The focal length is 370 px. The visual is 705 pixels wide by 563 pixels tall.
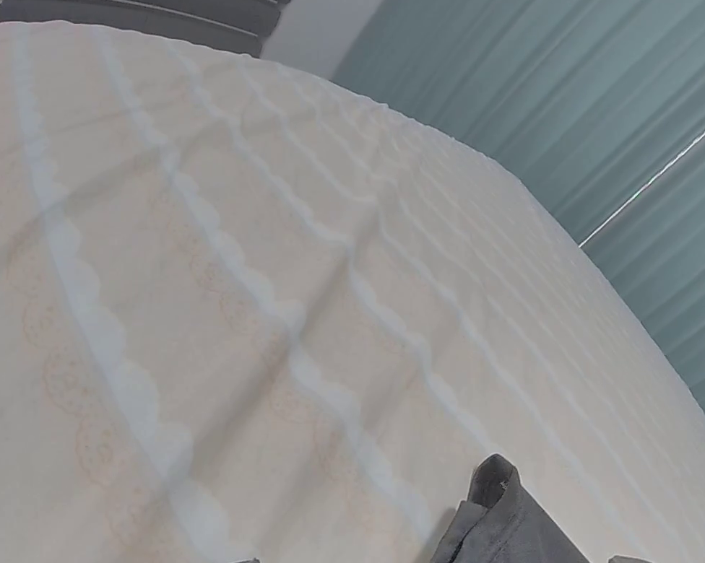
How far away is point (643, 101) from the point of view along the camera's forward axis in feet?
4.086

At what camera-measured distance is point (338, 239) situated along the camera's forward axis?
264 millimetres

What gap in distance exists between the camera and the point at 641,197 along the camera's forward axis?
1281 millimetres

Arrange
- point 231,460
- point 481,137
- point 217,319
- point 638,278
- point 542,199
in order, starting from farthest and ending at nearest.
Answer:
point 481,137 > point 542,199 > point 638,278 > point 217,319 > point 231,460

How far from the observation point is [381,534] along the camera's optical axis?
12.8cm

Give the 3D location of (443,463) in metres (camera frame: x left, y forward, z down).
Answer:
(-0.045, 0.172, 0.092)

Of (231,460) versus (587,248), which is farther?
(587,248)

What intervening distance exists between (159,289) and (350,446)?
110 millimetres

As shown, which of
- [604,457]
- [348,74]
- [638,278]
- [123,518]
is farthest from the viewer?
[348,74]

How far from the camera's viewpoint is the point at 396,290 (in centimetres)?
26.5

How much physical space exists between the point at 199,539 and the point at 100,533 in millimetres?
31

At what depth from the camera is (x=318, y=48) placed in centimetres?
219.9

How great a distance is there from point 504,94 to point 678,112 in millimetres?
764

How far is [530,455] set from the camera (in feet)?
0.693

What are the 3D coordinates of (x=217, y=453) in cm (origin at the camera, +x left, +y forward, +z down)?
(5.1, 12.5, 5.9)

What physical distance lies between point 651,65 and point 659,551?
1.811m

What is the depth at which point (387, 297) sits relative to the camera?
25.3 cm

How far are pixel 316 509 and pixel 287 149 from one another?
300 mm

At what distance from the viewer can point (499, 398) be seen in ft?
0.785

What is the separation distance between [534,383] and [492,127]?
1695 mm

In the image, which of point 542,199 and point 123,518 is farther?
point 542,199

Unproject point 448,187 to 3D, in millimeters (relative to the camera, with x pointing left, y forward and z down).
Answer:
(-136, 554, -143)

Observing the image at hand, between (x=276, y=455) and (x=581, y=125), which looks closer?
(x=276, y=455)
